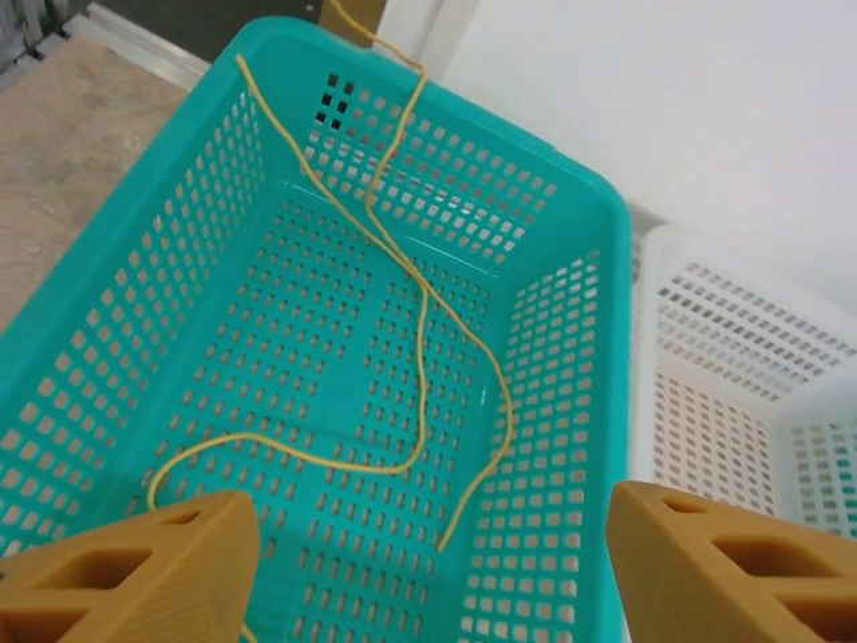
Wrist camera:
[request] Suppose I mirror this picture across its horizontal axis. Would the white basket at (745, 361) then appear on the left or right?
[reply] Right
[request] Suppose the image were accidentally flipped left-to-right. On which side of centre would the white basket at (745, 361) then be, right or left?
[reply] Left
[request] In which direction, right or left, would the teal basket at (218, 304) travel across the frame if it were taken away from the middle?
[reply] Left
